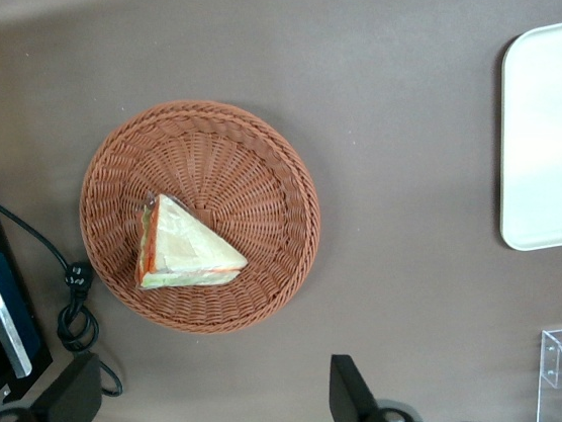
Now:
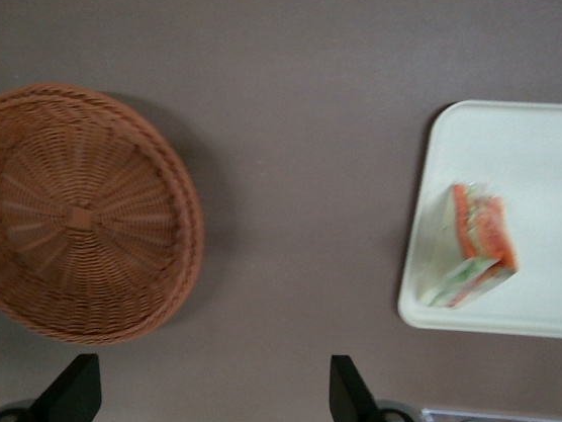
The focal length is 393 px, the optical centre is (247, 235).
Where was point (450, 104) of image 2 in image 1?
[516, 37]
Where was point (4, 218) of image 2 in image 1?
[129, 235]
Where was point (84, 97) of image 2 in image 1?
[197, 107]
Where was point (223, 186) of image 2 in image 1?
[321, 161]
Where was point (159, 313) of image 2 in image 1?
[289, 286]
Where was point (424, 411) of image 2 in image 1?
[543, 333]
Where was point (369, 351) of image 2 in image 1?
[480, 285]
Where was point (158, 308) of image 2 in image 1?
[286, 282]
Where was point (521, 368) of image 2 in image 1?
out of view
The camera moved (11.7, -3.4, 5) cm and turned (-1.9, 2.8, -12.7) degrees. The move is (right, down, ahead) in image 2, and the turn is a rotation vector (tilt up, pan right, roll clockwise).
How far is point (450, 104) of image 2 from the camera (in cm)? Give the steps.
Match in image 1: (516, 37)
Lens distortion: small
With the camera's turn undone = (516, 37) rotated by (1.9, -2.8, 12.7) degrees = (529, 89)
Parallax in x = 529 − 450 = 79 px
Pixels from centre = 529 − 247 = 282 px
Depth = (focal length × move right − pixels from centre × move ahead) ÷ parallax = (393 × 11.7 − 282 × 5) ÷ 79 = (4598.1 − 1410) ÷ 79 = 3188.1 ÷ 79 = 40.4 cm
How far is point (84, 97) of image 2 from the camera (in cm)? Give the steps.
Match in image 1: (197, 107)
Lens distortion: small
With the camera's turn undone = (197, 107) rotated by (1.9, -2.8, 12.7) degrees = (208, 82)
Parallax in x = 208 − 84 = 124 px
Pixels from centre = 208 − 247 = -39 px
Depth = (focal length × move right − pixels from centre × move ahead) ÷ parallax = (393 × 11.7 − (-39) × 5) ÷ 124 = (4598.1 − (-195)) ÷ 124 = 4793.1 ÷ 124 = 38.7 cm
